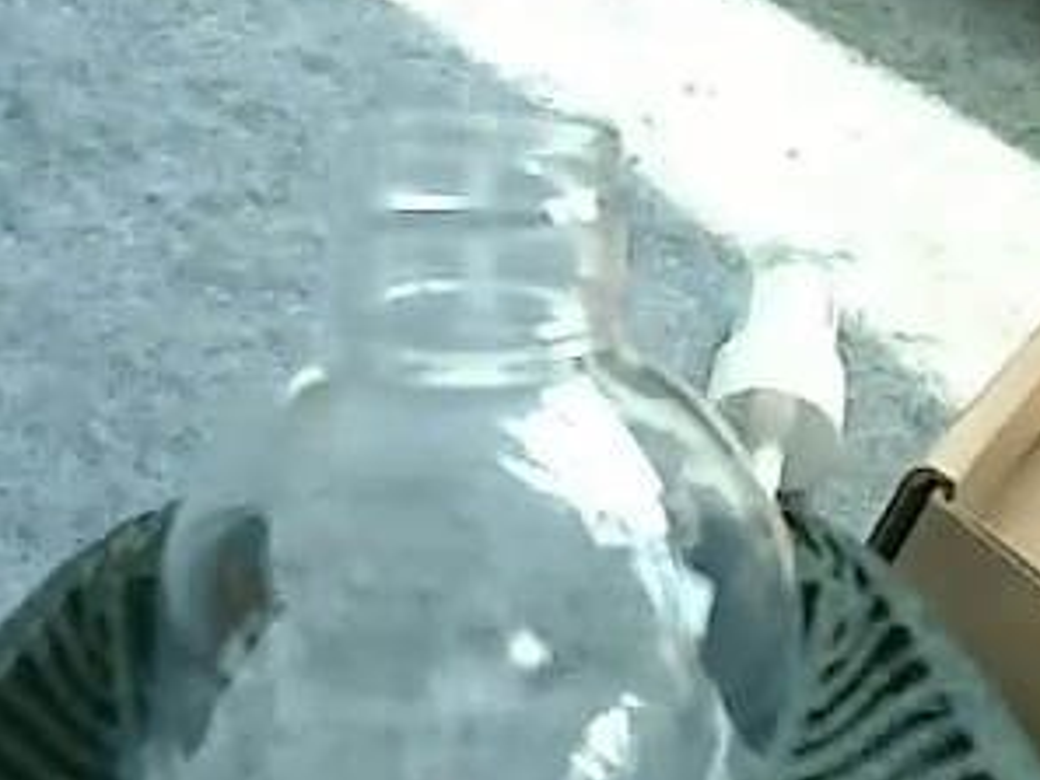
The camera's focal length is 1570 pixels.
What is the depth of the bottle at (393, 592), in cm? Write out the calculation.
Actual size ≈ 4.4 cm
Edges: (159, 592), (793, 592)
Size in pixels = 793 - 159 = 634 px
Depth = focal length × actual size / size in pixels = 1570 × 4.4 / 634 = 10.9 cm
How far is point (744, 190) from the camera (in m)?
0.31
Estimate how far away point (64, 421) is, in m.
0.24
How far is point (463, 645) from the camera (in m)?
0.10
